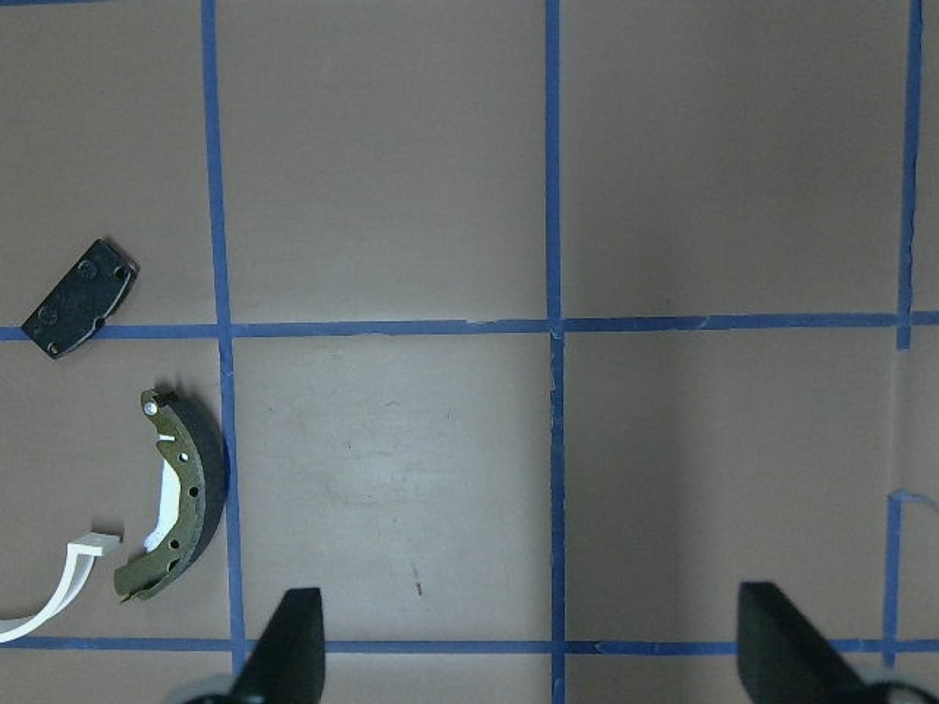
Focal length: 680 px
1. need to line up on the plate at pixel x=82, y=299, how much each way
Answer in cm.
The offset is 29.3 centimetres to the left and 5.9 centimetres up.
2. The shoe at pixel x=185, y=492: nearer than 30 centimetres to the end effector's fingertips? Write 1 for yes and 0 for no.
0
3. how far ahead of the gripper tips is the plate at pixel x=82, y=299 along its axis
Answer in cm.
32.9 centimetres from the fingertips.
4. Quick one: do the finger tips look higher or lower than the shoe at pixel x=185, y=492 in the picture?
In the picture, the finger tips appear lower than the shoe at pixel x=185, y=492.
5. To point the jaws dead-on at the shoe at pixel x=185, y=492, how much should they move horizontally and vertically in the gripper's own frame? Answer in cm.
The alignment correction needed for the shoe at pixel x=185, y=492 in the tool frame is 21.8 centimetres to the left and 7.6 centimetres down.
